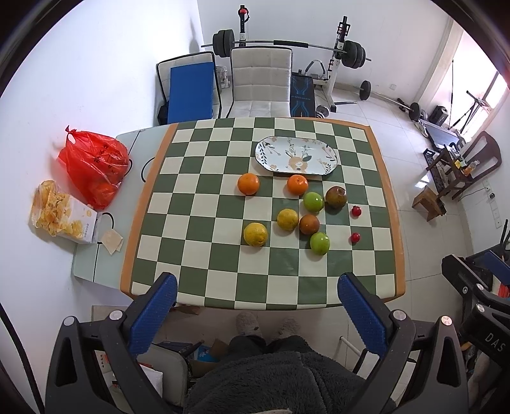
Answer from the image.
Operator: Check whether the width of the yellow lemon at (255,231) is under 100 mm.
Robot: yes
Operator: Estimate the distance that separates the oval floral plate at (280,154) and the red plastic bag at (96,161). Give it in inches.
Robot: 25.3 in
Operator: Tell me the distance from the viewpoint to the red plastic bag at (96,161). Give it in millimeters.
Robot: 478 mm
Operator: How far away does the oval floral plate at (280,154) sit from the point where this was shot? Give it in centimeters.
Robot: 63.0 cm
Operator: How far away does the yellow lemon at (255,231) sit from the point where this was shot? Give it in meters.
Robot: 0.480 m
